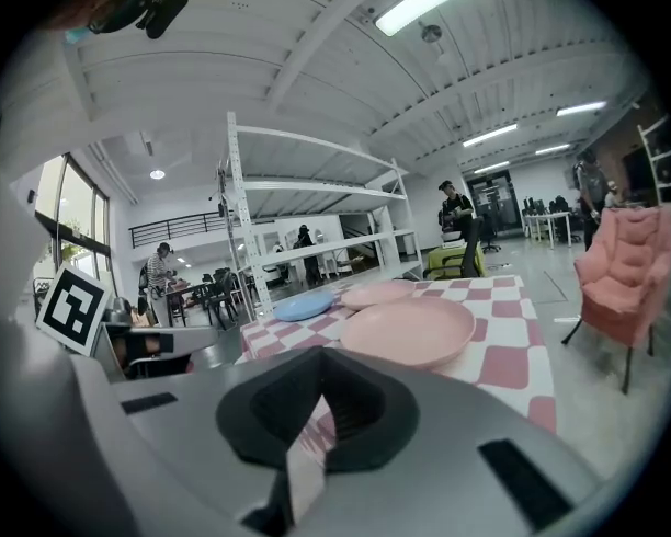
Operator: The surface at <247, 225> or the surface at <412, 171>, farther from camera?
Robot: the surface at <412, 171>
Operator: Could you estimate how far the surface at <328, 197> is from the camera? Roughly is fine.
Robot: around 139 centimeters
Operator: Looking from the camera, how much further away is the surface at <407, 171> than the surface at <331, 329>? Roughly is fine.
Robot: around 349 centimeters
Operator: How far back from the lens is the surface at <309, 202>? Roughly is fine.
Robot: around 138 centimeters
